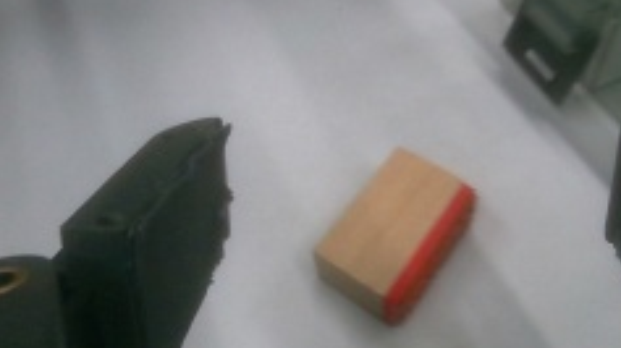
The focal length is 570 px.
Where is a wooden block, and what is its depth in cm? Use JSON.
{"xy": [381, 252], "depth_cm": 12.7}
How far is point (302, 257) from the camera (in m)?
0.14
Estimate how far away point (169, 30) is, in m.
0.20
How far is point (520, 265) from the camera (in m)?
0.14
